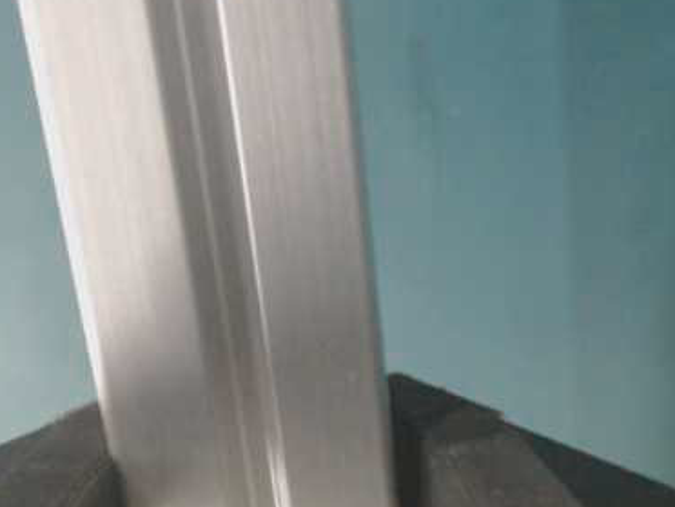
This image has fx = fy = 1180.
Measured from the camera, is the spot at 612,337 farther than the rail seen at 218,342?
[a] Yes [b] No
a
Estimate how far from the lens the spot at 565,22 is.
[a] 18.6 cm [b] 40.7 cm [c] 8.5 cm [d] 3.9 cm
b
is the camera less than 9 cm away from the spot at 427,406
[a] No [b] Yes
a
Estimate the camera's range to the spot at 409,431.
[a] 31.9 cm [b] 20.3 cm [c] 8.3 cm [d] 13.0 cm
d
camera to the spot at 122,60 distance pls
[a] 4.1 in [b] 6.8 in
a
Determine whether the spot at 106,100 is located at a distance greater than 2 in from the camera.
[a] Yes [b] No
a
